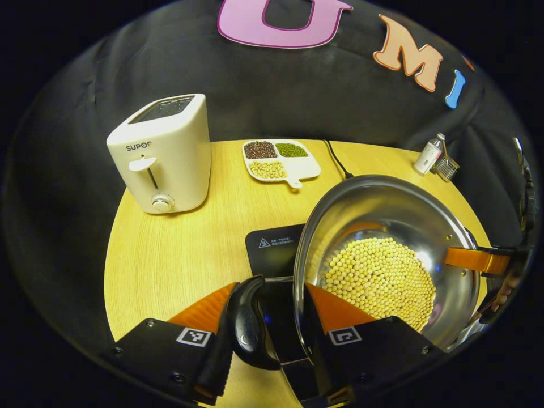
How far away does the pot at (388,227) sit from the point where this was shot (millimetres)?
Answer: 206 mm
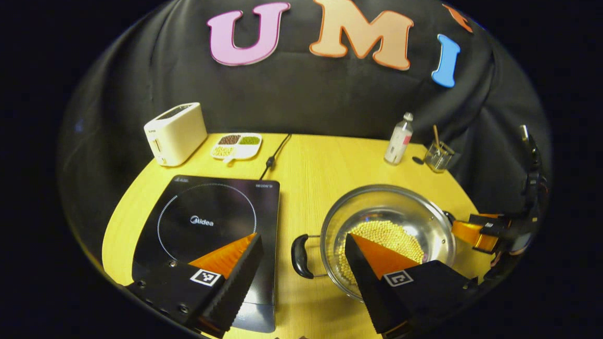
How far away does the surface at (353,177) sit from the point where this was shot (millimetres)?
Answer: 423 mm
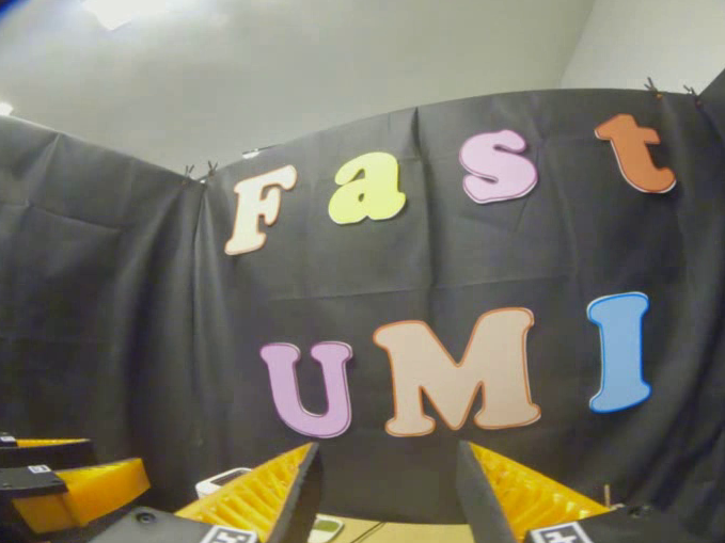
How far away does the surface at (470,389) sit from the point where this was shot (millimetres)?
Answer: 690 mm
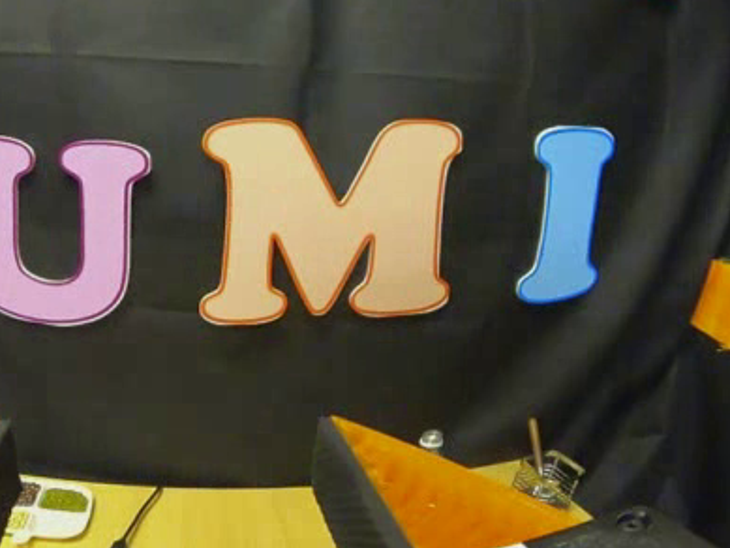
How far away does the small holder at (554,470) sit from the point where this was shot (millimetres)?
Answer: 815 mm
